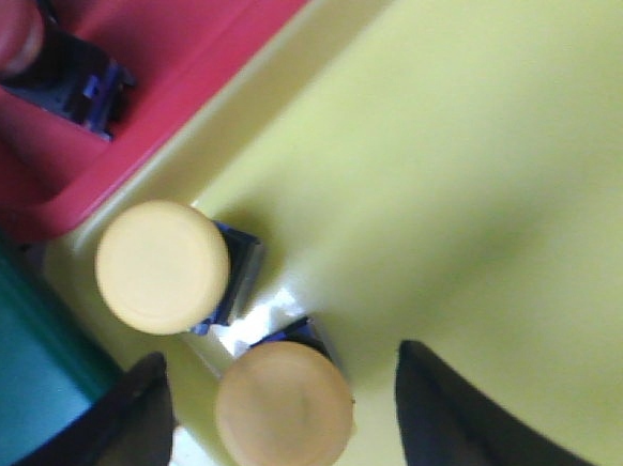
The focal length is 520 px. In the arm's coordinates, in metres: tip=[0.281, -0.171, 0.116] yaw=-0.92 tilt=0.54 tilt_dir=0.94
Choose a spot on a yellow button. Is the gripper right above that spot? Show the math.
Yellow button: at (285, 409)
Going straight down, the gripper lands at: (300, 378)
Error right in the image ≈ -0.005 m
Error up in the image ≈ -0.008 m
Image right, in the arm's axes = (cos(yaw), sin(yaw)) = (cos(-0.92), sin(-0.92)) = (0.606, -0.796)
Image up, in the arm's axes = (-sin(yaw), cos(yaw)) = (0.796, 0.606)
Move = error right × image right + error up × image up = -0.005 × (0.606, -0.796) + (-0.008) × (0.796, 0.606) = (-0.009, -0.001) m
Goal = tip + move = (0.281, -0.171) + (-0.009, -0.001) = (0.272, -0.172) m
Length of the move = √((-0.009)² + (-0.001)²) = 0.009 m
Lined up (within 0.02 m)? 0.009 < 0.02, so yes
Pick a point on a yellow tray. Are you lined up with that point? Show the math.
Yellow tray: at (452, 182)
Going straight down, the gripper lands at: (300, 378)
Error right in the image ≈ 0.054 m
Error up in the image ≈ 0.069 m
Image right, in the arm's axes = (cos(yaw), sin(yaw)) = (cos(-0.92), sin(-0.92)) = (0.606, -0.796)
Image up, in the arm's axes = (-sin(yaw), cos(yaw)) = (0.796, 0.606)
Move = error right × image right + error up × image up = 0.054 × (0.606, -0.796) + 0.069 × (0.796, 0.606) = (0.088, -0.001) m
Goal = tip + move = (0.281, -0.171) + (0.088, -0.001) = (0.369, -0.172) m
Length of the move = √(0.088² + (-0.001)²) = 0.088 m
Lined up (within 0.02 m)? 0.088 ≥ 0.02, so no
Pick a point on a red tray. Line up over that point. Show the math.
Red tray: at (190, 75)
Going straight down, the gripper lands at: (300, 378)
Error right in the image ≈ -0.042 m
Error up in the image ≈ 0.106 m
Image right, in the arm's axes = (cos(yaw), sin(yaw)) = (cos(-0.92), sin(-0.92)) = (0.606, -0.796)
Image up, in the arm's axes = (-sin(yaw), cos(yaw)) = (0.796, 0.606)
Move = error right × image right + error up × image up = -0.042 × (0.606, -0.796) + 0.106 × (0.796, 0.606) = (0.059, 0.098) m
Goal = tip + move = (0.281, -0.171) + (0.059, 0.098) = (0.340, -0.073) m
Length of the move = √(0.059² + 0.098²) = 0.114 m
Lined up before the move (within 0.02 m)? 0.114 ≥ 0.02, so no
